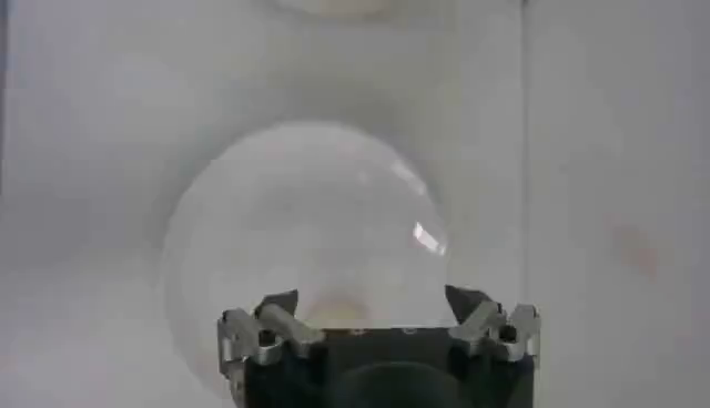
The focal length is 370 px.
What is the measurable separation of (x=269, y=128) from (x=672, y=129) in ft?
1.346

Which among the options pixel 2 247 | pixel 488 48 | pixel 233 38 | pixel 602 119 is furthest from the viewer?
pixel 488 48

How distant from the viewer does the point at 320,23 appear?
42.0 cm

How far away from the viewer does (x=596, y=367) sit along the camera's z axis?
0.424 m

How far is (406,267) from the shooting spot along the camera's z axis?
448 millimetres

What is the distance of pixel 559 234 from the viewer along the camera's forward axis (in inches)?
18.85

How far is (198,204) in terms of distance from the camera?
1.171 ft

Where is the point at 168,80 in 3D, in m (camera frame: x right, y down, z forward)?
(-0.189, -0.129, 0.359)

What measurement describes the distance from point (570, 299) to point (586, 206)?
0.118m

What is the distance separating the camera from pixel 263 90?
393 millimetres

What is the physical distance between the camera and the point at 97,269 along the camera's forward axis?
0.334m

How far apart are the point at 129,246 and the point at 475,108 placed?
17.23 inches

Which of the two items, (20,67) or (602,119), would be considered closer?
(20,67)

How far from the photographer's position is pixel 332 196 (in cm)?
41.4

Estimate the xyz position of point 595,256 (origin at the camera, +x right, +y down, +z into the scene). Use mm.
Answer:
(280, 54, 433)

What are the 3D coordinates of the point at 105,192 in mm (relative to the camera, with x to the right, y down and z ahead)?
(-236, -18, 338)

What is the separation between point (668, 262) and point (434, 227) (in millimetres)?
237

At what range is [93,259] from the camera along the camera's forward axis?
33.4 cm

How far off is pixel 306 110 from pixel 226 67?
92mm

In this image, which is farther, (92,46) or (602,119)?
(602,119)

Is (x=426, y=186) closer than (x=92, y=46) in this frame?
No

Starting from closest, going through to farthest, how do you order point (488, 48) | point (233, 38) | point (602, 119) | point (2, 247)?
point (2, 247)
point (233, 38)
point (602, 119)
point (488, 48)
